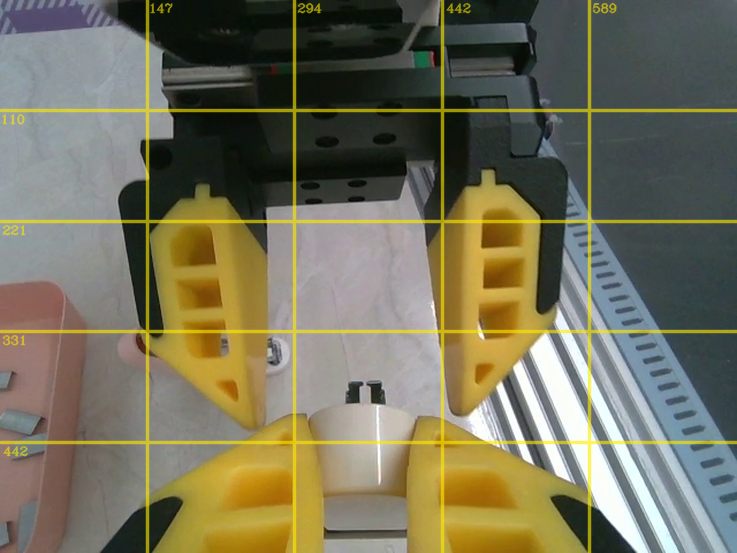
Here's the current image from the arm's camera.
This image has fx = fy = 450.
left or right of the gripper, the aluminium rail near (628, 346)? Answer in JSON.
{"answer": "right"}
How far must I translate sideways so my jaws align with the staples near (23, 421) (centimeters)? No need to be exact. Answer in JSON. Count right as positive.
{"right_cm": -23}
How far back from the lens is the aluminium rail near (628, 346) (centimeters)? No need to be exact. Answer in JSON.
{"answer_cm": 35}
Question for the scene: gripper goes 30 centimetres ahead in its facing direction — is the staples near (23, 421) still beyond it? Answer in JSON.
{"answer": false}
